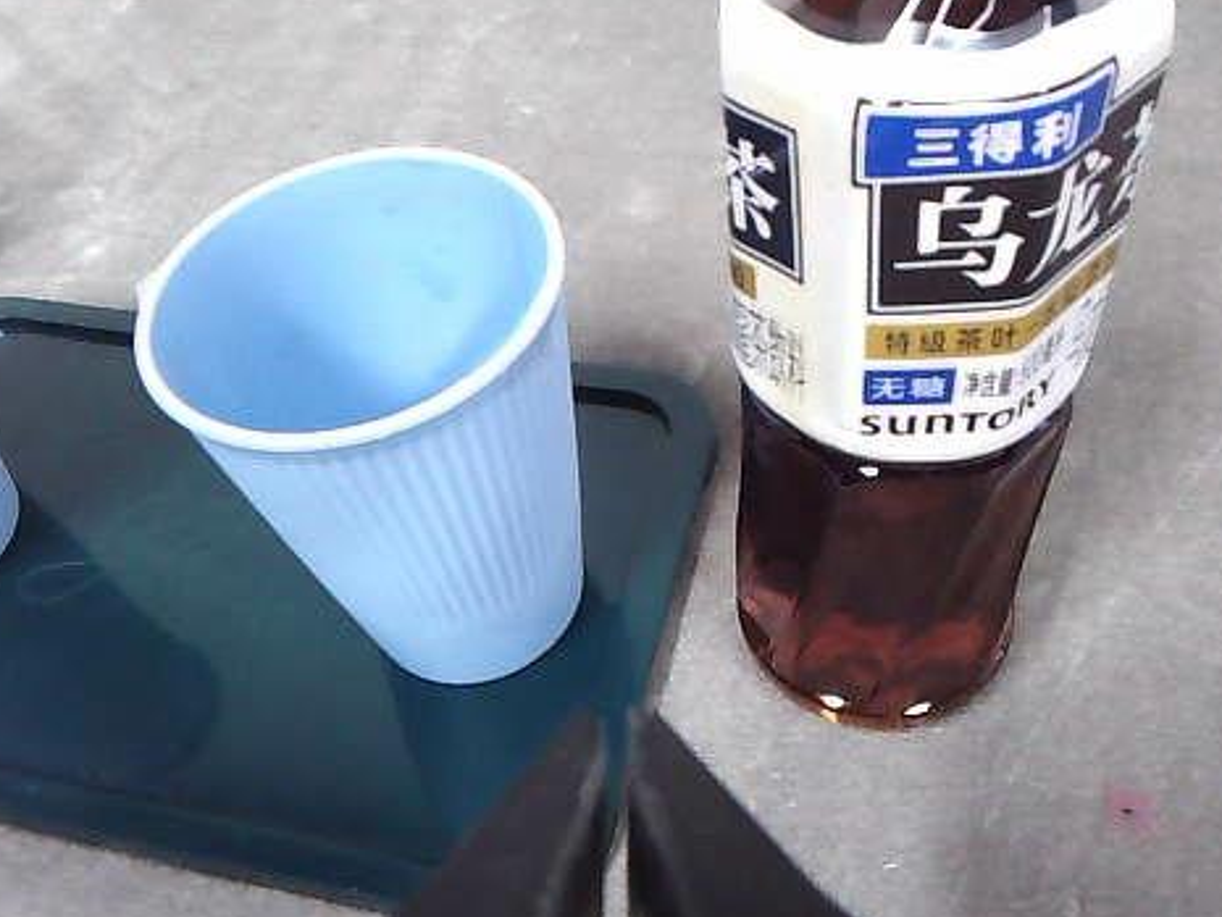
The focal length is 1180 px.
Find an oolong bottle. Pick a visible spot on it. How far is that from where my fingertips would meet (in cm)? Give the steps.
Where the fingertips would meet: at (619, 751), depth ≈ 12.3 cm
Oolong bottle: at (934, 287), depth ≈ 17.1 cm
Ahead = object depth − fingertip depth = 17.1 − 12.3 = 4.8 cm
Right of the fingertips ≈ 4.6 cm
Down from the fingertips ≈ -5.6 cm
Total distance = √(ahead² + right² + down²) = √(4.8² + 4.6² + (-5.6)²) = 8.7 cm
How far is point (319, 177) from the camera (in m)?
0.257
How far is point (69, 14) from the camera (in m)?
0.542
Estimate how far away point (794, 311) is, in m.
0.188
